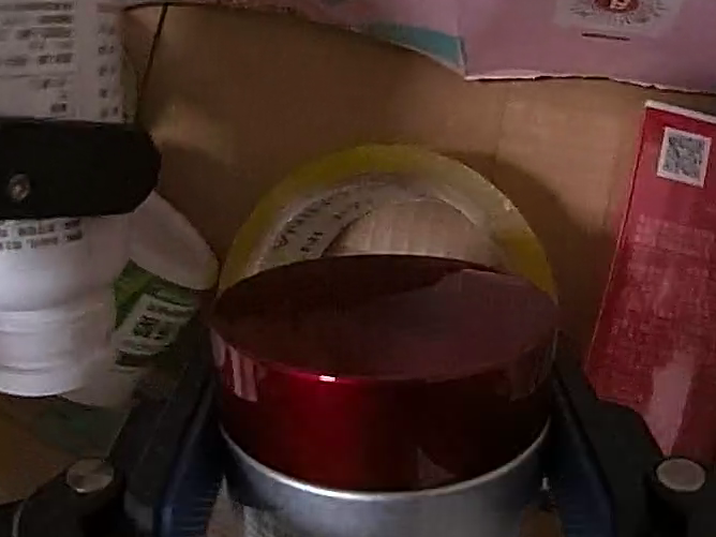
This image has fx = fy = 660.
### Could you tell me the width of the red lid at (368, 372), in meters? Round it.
0.05 meters.

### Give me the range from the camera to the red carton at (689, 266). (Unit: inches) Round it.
6 inches.

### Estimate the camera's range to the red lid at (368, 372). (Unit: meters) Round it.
0.08 meters.

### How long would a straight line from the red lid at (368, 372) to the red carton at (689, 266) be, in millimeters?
99 millimeters.

